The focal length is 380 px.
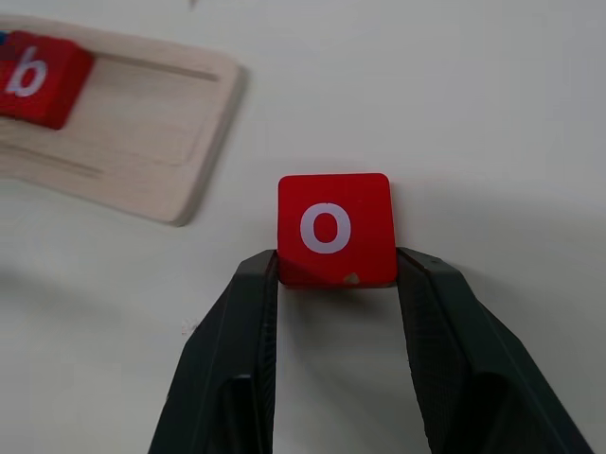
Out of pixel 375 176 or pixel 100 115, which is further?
pixel 100 115

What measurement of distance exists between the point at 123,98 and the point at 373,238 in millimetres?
105

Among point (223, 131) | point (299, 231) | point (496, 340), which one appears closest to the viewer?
point (496, 340)

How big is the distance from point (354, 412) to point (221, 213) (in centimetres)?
7.1

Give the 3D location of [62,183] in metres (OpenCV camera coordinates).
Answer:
(-0.084, -0.015, 0.131)

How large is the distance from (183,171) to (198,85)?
0.108 ft

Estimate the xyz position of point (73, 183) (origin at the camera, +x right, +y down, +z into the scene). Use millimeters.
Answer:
(-80, -15, 131)

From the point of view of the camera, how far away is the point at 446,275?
7.6 cm

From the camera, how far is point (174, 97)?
133mm

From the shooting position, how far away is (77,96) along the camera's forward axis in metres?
0.137

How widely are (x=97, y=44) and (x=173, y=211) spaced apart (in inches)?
2.98

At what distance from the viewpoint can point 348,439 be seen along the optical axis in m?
0.089

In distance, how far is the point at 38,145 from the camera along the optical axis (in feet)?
0.443

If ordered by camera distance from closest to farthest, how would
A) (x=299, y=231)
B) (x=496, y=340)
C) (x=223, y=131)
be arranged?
1. (x=496, y=340)
2. (x=299, y=231)
3. (x=223, y=131)

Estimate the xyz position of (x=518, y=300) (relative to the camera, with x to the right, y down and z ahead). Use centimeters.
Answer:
(6.2, 2.1, 10.5)

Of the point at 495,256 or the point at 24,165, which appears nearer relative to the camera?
the point at 495,256

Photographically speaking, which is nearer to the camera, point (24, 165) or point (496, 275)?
point (496, 275)

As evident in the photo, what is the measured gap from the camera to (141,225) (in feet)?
0.413

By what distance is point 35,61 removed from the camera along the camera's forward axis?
134mm

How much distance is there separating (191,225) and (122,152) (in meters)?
0.037

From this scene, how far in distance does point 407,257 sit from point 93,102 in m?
0.124

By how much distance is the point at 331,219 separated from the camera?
9.9 centimetres

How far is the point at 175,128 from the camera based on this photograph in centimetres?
13.0
